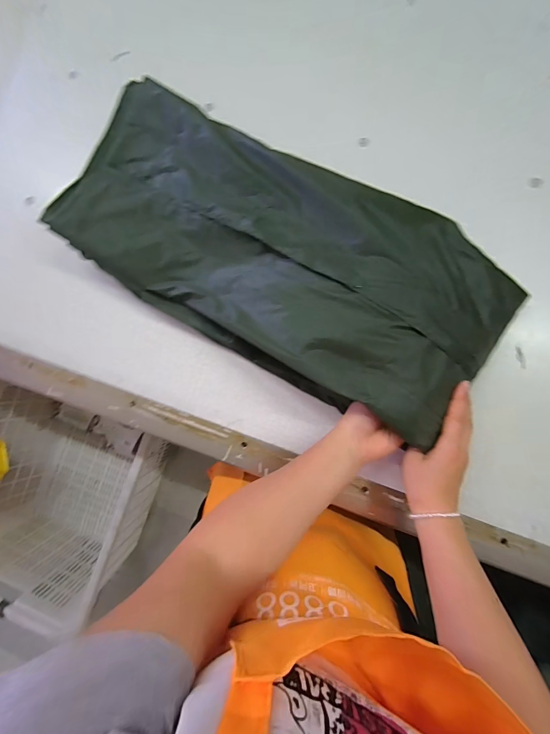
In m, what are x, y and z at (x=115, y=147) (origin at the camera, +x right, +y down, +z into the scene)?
(-0.226, -0.309, 0.456)

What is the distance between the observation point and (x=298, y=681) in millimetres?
187

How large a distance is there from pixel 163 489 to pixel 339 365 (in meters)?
1.176

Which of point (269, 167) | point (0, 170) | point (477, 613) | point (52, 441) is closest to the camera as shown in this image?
point (477, 613)

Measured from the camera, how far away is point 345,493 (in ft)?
1.507

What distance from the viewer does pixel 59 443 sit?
1308 mm

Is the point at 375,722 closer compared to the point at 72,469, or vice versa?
the point at 375,722

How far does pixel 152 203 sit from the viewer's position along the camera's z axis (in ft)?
1.438

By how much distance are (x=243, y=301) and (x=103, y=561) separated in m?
0.910

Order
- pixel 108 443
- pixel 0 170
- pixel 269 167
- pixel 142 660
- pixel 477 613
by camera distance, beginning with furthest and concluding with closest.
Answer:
1. pixel 108 443
2. pixel 0 170
3. pixel 269 167
4. pixel 477 613
5. pixel 142 660

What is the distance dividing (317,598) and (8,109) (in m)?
0.825

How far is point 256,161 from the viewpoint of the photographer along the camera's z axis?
16.68 inches

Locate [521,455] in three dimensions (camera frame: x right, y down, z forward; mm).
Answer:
(329, 117, 430)

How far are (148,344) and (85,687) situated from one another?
40.6cm

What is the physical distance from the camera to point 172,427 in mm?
483

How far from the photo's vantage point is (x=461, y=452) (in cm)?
36.1

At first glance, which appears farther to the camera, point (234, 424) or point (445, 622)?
point (234, 424)

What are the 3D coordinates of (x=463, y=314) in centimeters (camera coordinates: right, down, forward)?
(21.2, -5.9, 36.2)

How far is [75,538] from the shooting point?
124.2 centimetres

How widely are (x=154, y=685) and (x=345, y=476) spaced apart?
24.7 cm

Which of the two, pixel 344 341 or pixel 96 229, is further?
pixel 96 229

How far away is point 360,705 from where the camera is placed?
0.631 feet

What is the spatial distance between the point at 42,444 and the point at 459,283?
1.517 metres
